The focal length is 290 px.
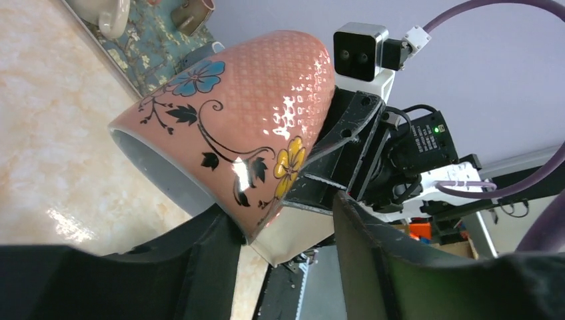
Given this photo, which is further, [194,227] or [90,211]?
[90,211]

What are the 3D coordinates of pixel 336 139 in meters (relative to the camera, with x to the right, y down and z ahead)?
(0.035, -0.015, 0.208)

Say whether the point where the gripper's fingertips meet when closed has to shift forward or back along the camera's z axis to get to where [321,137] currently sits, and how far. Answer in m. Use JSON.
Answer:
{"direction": "forward", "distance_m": 0.070}

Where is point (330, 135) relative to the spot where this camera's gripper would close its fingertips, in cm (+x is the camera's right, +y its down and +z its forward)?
(3.2, -3.7, 6.2)

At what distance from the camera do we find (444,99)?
0.727m

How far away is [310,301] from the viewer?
0.725 metres

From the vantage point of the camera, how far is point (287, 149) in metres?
0.123

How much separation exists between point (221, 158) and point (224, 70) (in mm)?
40

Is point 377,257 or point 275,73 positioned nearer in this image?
point 377,257

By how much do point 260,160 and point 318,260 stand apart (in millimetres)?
769

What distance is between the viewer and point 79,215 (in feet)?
1.264

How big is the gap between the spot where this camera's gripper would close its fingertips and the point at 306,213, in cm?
46.3

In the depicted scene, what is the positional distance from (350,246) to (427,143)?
0.664ft

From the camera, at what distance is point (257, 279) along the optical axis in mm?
613

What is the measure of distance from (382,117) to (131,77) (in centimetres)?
47.3

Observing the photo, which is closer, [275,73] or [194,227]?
[194,227]

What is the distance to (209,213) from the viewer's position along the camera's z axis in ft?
0.347

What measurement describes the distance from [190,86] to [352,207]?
8.1cm

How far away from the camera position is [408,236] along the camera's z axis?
0.088m

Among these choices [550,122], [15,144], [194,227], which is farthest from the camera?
[550,122]

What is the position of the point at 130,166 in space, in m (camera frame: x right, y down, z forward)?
(-0.255, 0.010, 0.465)

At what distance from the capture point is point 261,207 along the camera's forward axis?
0.117m

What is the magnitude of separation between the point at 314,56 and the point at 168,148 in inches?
3.32

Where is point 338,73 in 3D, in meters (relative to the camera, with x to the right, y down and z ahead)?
(0.047, -0.080, 0.263)

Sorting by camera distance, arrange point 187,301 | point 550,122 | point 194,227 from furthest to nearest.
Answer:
1. point 550,122
2. point 194,227
3. point 187,301

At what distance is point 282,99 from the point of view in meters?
0.123

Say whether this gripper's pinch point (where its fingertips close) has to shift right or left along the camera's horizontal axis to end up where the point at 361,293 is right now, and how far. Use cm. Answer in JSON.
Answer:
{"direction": "right", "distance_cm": 2.4}
